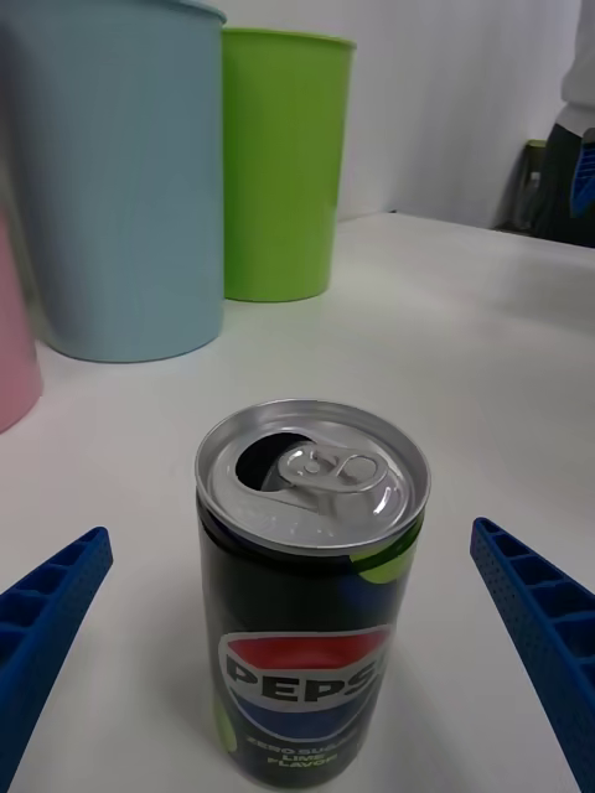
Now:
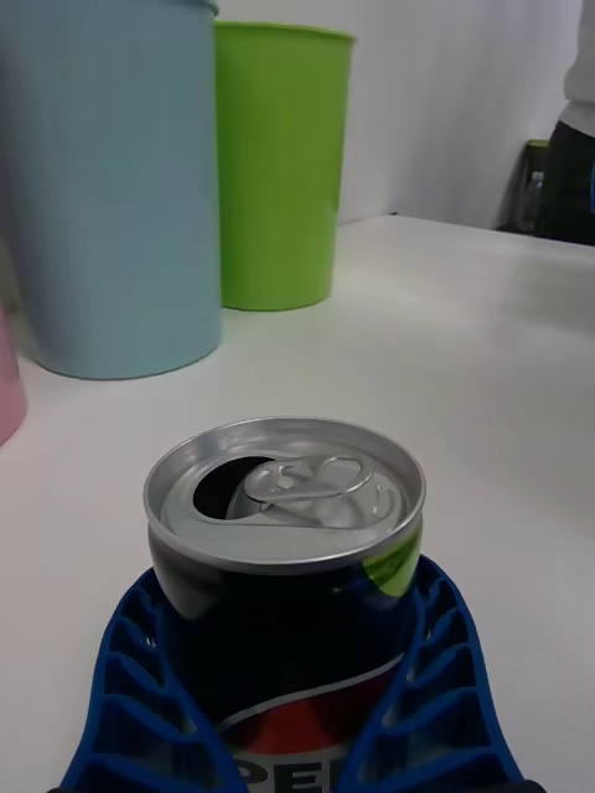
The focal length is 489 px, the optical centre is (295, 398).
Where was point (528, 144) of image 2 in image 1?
[528, 144]
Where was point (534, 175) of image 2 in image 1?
[533, 175]
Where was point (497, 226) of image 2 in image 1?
[495, 225]
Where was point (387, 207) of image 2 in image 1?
[386, 205]
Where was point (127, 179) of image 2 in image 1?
[139, 176]
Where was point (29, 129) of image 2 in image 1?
[50, 129]
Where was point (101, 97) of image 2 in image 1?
[117, 100]
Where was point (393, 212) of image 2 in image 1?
[392, 210]
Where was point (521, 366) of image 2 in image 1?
[505, 357]
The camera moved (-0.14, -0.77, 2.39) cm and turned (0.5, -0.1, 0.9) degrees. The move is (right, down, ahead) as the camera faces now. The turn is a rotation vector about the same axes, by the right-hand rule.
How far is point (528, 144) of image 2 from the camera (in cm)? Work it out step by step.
In image 1: (528, 144)
Lens distortion: small
Corrected for the turn = (528, 144) rotated by (-0.5, 0.1, -0.9) degrees = (524, 146)
Disparity in x = 524 − 528 = -4 px, too small to triangulate
Estimated depth ≈ 139.2 cm
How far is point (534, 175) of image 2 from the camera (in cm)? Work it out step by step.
In image 1: (533, 175)
Lens distortion: small
Corrected for the turn = (533, 175) rotated by (-0.5, 0.1, -0.9) degrees = (530, 176)
Disparity in x = 530 − 534 = -4 px, too small to triangulate
Estimated depth ≈ 141.3 cm
